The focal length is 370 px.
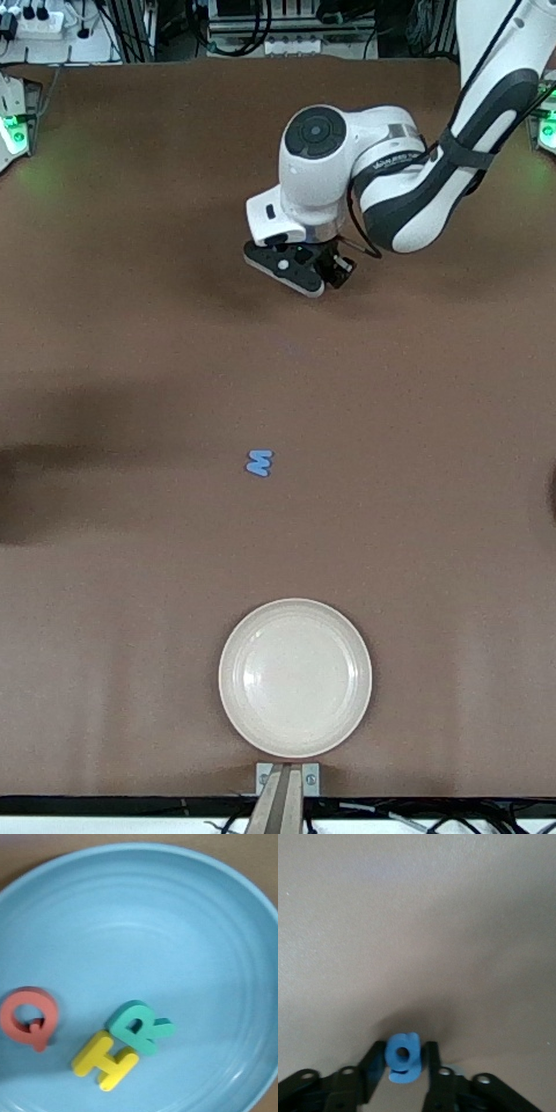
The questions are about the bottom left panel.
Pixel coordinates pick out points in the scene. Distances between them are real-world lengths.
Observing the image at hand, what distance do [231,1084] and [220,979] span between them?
0.069m

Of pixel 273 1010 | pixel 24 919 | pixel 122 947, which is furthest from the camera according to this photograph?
pixel 273 1010

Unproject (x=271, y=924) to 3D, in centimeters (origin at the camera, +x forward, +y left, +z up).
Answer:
(19.4, -6.4, 2.3)

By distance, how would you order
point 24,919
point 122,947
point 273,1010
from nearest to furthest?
point 24,919
point 122,947
point 273,1010

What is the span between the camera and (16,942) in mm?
181

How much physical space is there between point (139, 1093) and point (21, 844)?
16.2cm

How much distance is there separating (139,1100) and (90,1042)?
55 millimetres

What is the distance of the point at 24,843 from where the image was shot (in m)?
0.173

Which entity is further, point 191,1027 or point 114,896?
point 191,1027

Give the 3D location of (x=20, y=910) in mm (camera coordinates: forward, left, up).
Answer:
(172, 56, 30)

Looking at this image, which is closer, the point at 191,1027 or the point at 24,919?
the point at 24,919

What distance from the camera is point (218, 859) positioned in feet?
0.657

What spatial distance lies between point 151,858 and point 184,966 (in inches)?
2.54

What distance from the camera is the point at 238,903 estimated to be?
0.639 feet

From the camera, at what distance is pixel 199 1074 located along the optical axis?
0.236 metres

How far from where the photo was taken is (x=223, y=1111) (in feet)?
0.773

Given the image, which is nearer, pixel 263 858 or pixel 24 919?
pixel 24 919

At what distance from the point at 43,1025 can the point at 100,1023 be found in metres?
0.033

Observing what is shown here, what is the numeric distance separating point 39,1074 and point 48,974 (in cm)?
6.4

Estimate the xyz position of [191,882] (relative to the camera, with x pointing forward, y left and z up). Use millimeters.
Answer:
(189, -25, 44)

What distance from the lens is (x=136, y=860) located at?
17.5 centimetres

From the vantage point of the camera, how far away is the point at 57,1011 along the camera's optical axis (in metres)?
0.197

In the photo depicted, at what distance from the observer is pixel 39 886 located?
166 millimetres
